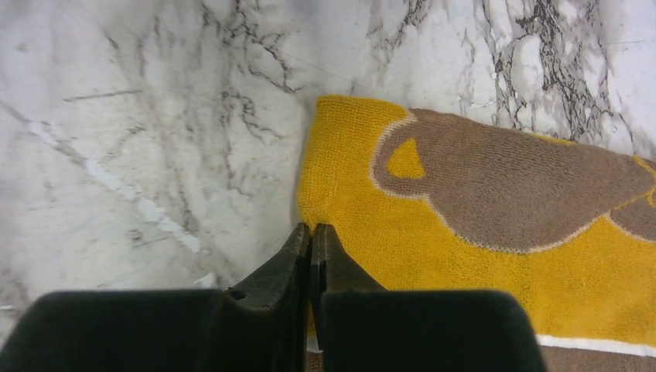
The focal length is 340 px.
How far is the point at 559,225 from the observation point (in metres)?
0.185

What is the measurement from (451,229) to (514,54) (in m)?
0.112

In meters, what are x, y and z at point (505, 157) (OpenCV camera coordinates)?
(0.093, -0.016, 0.178)

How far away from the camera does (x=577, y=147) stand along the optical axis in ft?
0.612

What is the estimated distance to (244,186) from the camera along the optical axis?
162mm

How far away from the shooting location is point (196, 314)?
32 millimetres

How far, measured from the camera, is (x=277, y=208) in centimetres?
16.5

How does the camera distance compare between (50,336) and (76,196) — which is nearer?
(50,336)

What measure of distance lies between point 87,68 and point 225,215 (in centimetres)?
9.0

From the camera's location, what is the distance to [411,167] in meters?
0.170

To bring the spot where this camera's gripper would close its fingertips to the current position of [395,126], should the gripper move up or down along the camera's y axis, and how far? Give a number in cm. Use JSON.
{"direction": "up", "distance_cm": 4.9}

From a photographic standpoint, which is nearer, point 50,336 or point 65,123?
point 50,336

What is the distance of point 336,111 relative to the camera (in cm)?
16.4

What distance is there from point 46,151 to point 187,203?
0.063 metres

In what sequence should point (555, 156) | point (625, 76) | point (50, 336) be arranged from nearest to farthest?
point (50, 336)
point (555, 156)
point (625, 76)

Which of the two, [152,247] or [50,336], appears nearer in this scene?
[50,336]

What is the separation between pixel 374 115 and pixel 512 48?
10.2 centimetres

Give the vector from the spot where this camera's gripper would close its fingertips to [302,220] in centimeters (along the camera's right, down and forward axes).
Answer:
(-0.7, -0.3, 1.6)

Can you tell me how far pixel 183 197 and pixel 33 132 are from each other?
0.223ft

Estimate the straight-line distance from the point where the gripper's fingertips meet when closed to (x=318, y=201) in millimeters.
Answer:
18

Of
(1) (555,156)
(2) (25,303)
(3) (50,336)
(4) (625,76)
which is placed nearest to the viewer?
(3) (50,336)

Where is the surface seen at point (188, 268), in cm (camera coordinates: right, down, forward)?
(-6.6, 3.7, 15.6)

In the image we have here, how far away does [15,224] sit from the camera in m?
0.142

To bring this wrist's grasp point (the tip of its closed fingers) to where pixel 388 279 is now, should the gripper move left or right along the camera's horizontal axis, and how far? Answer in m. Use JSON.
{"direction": "right", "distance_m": 0.036}

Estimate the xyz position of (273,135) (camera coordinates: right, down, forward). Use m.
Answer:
(-0.028, -0.026, 0.166)

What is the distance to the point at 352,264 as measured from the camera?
0.096 m

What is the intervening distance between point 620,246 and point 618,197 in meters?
0.029
